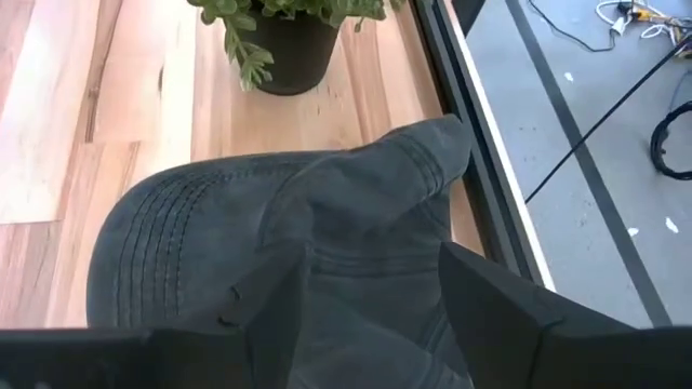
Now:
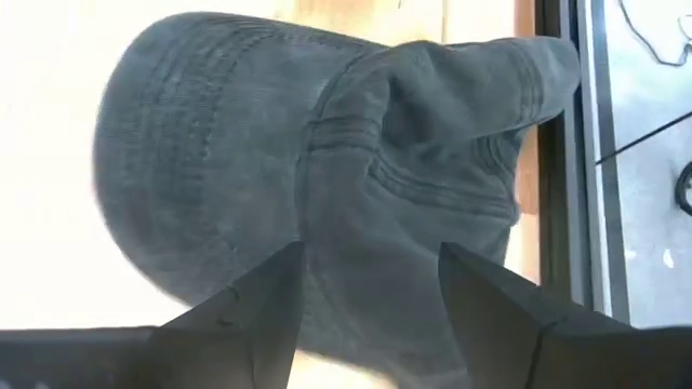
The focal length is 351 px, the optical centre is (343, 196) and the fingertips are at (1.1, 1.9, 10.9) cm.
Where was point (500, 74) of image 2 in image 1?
[398, 164]
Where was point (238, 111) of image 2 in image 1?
[198, 256]
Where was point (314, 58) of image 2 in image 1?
[250, 191]
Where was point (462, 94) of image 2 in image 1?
[375, 189]
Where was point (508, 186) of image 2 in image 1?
[443, 236]
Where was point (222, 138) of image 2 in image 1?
[191, 282]
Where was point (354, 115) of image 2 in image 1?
[286, 238]
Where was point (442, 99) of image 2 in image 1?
[357, 200]
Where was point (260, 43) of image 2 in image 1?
[206, 191]
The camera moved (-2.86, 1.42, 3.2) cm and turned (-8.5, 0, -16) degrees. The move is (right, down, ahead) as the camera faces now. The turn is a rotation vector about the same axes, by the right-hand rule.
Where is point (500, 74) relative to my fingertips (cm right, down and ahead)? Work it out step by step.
In image 1: (398, 164)
Lens distortion: small
With the camera's turn undone = (398, 164) rotated by (8.5, 0, 16) degrees = (413, 128)
Parallax in x = 413 − 500 = -87 px
Pixels from centre = 413 − 343 = 70 px
Depth = (focal length × move right − pixels from centre × move ahead) / parallax = (351 × (-2.86) − 70 × 3.2) / (-87) = (-1003.86 − 224) / (-87) = -1227.86 / (-87) = 14.1 cm
Right of the camera = (x − centre x) × depth / focal length = (500 − 343) × 14.1 / 351 = 6.3 cm
Down from the camera = (y − centre y) × depth / focal length = (74 − 196) × 14.1 / 351 = -4.9 cm
Offset = (right, down, depth) − fingertips = (6.3, -4.9, 14.1) − (1.1, 1.9, 10.9) = (5.2, -6.8, 3.2) cm
Between the fingers? no
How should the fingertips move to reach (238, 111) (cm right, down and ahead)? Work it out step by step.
In image 1: (198, 256)
Lens distortion: small
With the camera's turn undone = (198, 256) rotated by (8.5, 0, 16) degrees = (195, 162)
Parallax in y = 162 − 111 = 51 px
Pixels from centre = 162 − 196 = -34 px
Depth = (focal length × move down − pixels from centre × move ahead) / parallax = (351 × 1.42 − (-34) × 3.2) / 51 = (498.42 − (-108.8)) / 51 = 607.22 / 51 = 11.9 cm
Right of the camera = (x − centre x) × depth / focal length = (238 − 343) × 11.9 / 351 = -3.6 cm
Down from the camera = (y − centre y) × depth / focal length = (111 − 196) × 11.9 / 351 = -2.9 cm
Offset = (right, down, depth) − fingertips = (-3.6, -2.9, 11.9) − (1.1, 1.9, 10.9) = (-4.7, -4.8, 1.0) cm
Between the fingers? no
